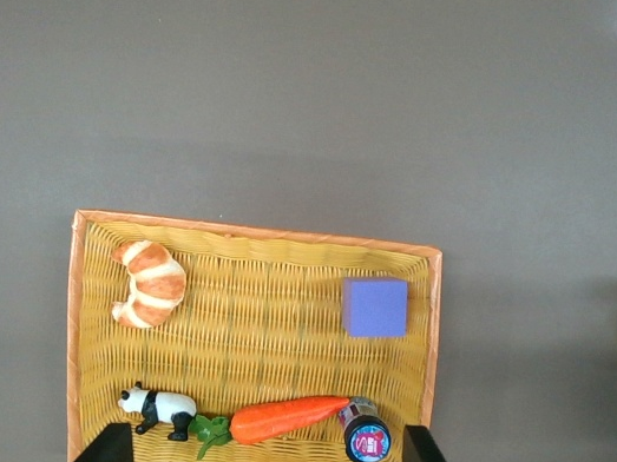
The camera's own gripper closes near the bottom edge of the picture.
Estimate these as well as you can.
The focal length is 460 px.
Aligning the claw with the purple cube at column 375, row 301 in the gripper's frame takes 94 millimeters right and 11 millimeters up.
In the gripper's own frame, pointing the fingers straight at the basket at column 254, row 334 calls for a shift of 41 millimeters left and 37 millimeters down.
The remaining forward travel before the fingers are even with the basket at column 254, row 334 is 382 millimeters.
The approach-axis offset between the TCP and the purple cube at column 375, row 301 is 325 millimeters.
